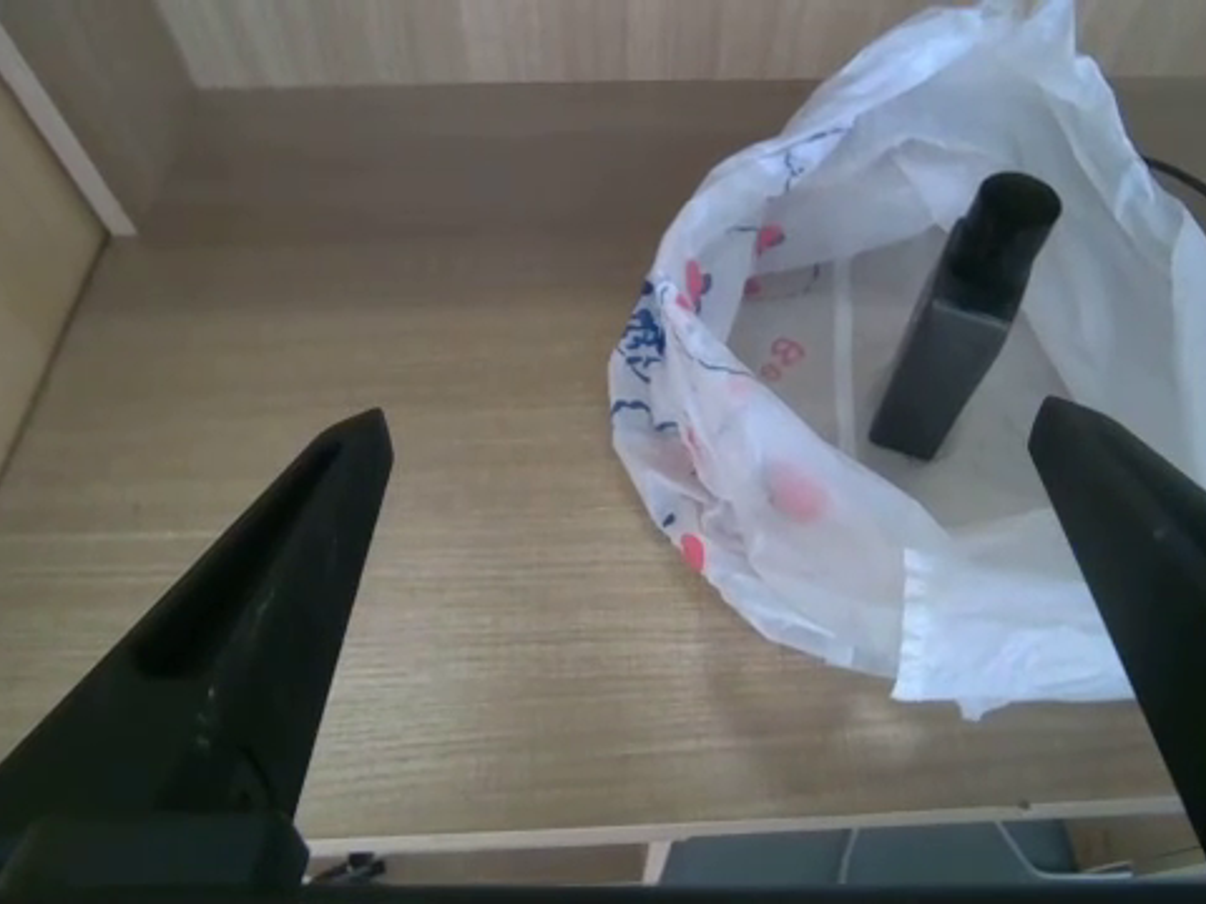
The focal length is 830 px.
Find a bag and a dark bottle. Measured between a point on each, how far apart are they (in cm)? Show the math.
Bag: pixel (890, 561), depth ~ 25.5 cm
Dark bottle: pixel (968, 305), depth ~ 30.0 cm
Offset in the image plane ~ 9.7 cm
Depth offset = 30.0 - 25.5 = 4.5 cm
Total distance = sqrt(offset in the image plane**2 + depth offset**2) = sqrt(9.7**2 + 4.5**2) = 10.7 cm
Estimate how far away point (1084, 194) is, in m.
0.366
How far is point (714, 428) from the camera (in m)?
0.312
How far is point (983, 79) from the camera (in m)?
0.377
